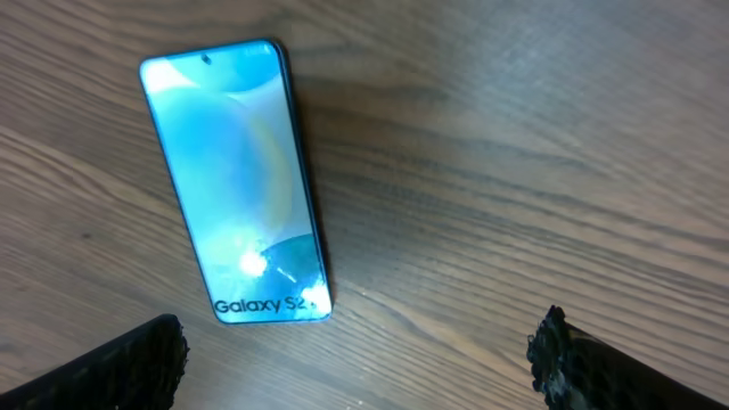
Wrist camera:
Left of the end effector or right of it, where's the phone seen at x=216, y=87?
(a) right
(b) left
(b) left
From the gripper's perspective, how far above or below its aim is the phone?
(a) up: 4.5 cm
(b) down: 4.5 cm
(a) up: 4.5 cm
How far forward, along the gripper's axis, is the phone from the tips of the jaws?
(a) 21.2 cm
(b) 71.0 cm
(c) 11.6 cm
(d) 38.8 cm
(c) 11.6 cm
